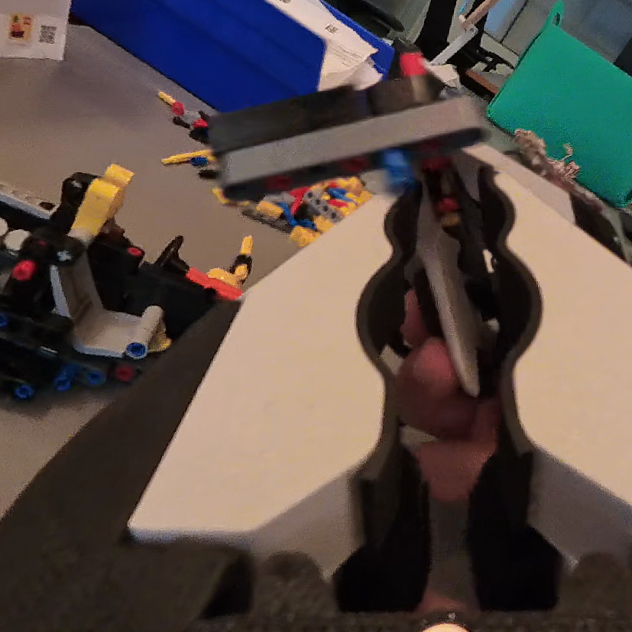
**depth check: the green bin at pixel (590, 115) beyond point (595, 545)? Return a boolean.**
true

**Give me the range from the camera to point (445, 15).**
9.9 feet

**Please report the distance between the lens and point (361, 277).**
0.3 feet

